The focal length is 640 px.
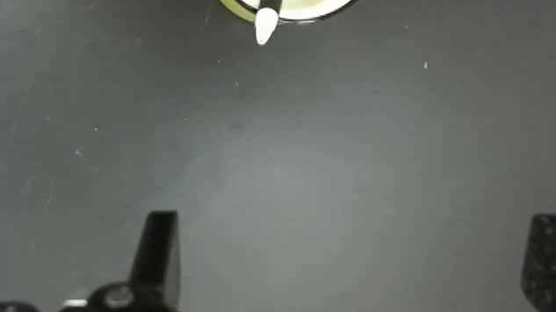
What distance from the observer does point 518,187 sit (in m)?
0.456

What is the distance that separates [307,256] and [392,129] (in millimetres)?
102

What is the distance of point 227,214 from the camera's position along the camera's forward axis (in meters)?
0.423

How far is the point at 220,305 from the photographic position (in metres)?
0.430

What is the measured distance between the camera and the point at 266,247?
0.430 m

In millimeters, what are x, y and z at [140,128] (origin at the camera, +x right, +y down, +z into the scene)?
(-88, -18, 405)

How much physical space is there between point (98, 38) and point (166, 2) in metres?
0.048

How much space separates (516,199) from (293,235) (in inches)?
6.19

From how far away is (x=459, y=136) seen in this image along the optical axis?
443mm

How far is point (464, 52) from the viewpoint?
436mm

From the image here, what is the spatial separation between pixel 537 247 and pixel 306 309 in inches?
11.67

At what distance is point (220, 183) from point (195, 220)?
0.097 ft

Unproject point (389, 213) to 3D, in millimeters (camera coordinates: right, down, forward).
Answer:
(75, 39, 442)

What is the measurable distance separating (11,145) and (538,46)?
35.0cm

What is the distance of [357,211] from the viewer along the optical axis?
43.8 centimetres

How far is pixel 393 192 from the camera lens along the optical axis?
0.440 metres

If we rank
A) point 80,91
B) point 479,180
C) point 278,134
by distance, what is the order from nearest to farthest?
point 80,91, point 278,134, point 479,180

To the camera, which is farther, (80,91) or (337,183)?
(337,183)

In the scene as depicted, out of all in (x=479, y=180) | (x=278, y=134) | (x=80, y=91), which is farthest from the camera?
(x=479, y=180)

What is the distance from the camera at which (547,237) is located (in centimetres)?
15.5

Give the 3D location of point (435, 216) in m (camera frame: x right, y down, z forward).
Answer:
(0.107, 0.042, 0.448)

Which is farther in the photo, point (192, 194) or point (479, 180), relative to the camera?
point (479, 180)

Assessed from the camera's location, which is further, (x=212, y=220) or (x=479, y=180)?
(x=479, y=180)
